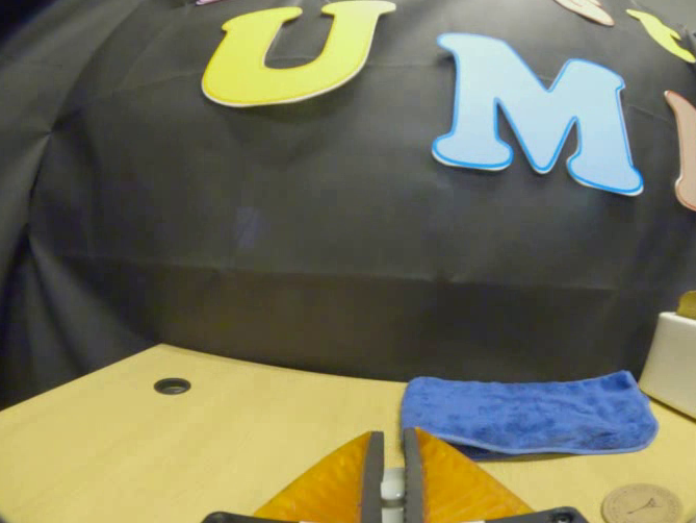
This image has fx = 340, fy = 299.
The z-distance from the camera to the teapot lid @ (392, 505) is 2.9 in.
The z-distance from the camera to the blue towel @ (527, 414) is 13.1 in.
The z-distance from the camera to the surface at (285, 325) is 22.1 in.
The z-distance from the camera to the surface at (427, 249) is 20.1 in.
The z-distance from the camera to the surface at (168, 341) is 24.3 in.
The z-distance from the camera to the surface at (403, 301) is 20.6 in.
